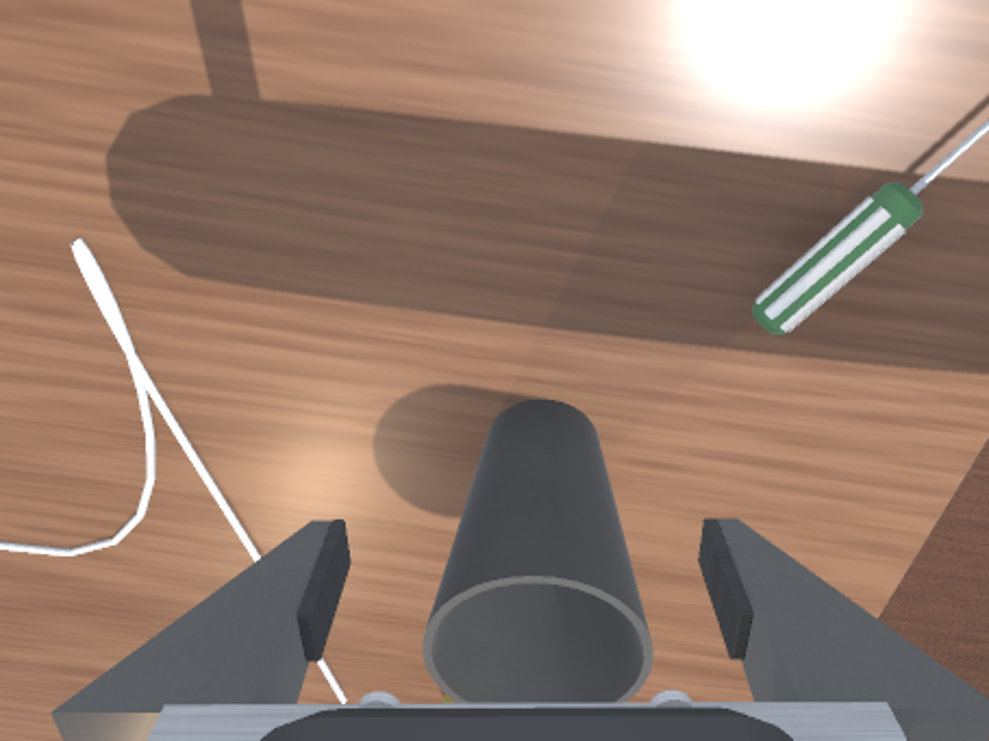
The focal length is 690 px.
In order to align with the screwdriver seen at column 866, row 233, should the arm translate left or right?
right
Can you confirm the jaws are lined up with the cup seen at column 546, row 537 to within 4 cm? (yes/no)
no
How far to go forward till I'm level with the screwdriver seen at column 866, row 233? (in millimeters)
140 mm
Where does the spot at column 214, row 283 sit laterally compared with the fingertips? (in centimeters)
left by 12.9 cm
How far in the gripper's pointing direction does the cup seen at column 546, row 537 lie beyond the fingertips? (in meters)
0.072 m
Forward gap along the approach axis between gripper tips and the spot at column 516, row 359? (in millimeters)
168 mm
